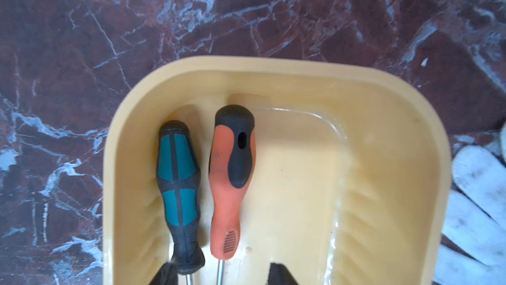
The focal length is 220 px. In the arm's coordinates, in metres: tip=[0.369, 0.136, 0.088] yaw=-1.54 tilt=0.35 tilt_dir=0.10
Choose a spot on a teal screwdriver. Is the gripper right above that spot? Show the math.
Teal screwdriver: pixel (179, 193)
Going straight down, the gripper lands at: (225, 216)
Offset right in the picture ≈ -0.031 m
Offset up in the picture ≈ 0.016 m
Picture right, in the arm's axes = (cos(yaw), sin(yaw)) = (cos(-1.54), sin(-1.54)) = (0.031, -1.000)
Picture up, in the arm's axes = (-sin(yaw), cos(yaw)) = (1.000, 0.031)
Move = offset right × picture right + offset up × picture up = -0.031 × (0.031, -1.000) + 0.016 × (1.000, 0.031) = (0.015, 0.031) m
Target = tip + move = (0.369, 0.136) + (0.015, 0.031) = (0.384, 0.167) m
Distance to move = √(0.015² + 0.031²) = 0.034 m
Lined up (within 0.02 m)? 0.034 ≥ 0.02, so no
